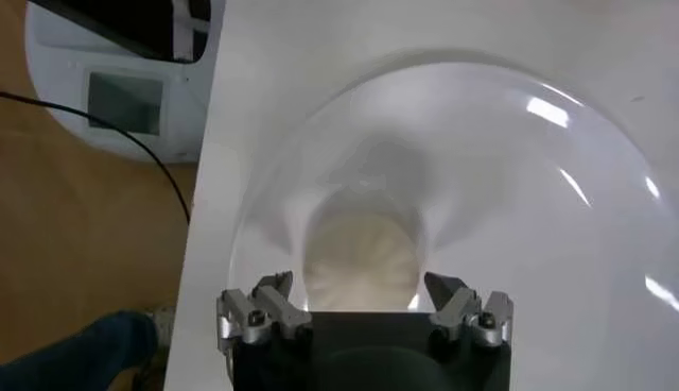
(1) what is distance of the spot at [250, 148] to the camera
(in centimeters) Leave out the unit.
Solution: 26.3
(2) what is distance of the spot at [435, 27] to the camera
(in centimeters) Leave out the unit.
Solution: 26.8
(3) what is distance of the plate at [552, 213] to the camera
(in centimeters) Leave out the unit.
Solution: 25.9
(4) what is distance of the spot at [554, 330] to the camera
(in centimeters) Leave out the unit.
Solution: 25.9
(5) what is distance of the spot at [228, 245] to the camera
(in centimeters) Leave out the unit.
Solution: 26.1
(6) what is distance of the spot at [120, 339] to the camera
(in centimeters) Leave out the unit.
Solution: 85.1
